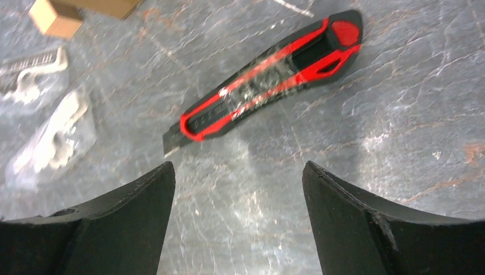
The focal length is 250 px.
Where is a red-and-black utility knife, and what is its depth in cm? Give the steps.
Position in the image: (309, 59)
Edges: (179, 121), (362, 33)
Size in pixels = √((362 - 179)² + (121 - 33)²) = 203 px
Real size ≈ 14.0 cm
Depth = focal length · real size / size in pixels = 250 · 14.0 / 203 = 17.2 cm
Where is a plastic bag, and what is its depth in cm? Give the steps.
Position in the image: (61, 141)
Edges: (37, 131), (74, 163)
Size in pixels = √((74 - 37)² + (163 - 131)²) = 49 px
Real size ≈ 5.4 cm
Depth = focal length · real size / size in pixels = 250 · 5.4 / 49 = 27.6 cm
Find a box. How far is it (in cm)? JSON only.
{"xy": [56, 17], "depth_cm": 21.0}
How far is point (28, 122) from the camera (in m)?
0.285
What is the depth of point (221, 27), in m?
0.189
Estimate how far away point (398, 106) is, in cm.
16.0
